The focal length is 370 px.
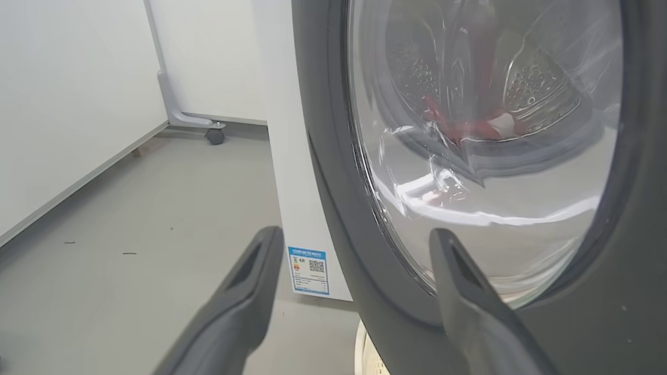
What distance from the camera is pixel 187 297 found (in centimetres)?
59.6

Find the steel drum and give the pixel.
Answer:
(535, 83)

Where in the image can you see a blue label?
[309, 270]

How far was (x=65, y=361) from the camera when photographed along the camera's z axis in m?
0.48

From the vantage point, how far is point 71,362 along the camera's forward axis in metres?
0.48

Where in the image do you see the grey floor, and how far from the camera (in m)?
(129, 304), 0.570 m

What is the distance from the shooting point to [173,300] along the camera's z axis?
1.928ft

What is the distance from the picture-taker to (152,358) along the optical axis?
0.51 meters

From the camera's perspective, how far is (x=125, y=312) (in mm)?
558

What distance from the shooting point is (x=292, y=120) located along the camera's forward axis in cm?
45.5

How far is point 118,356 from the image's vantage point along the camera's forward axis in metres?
0.50
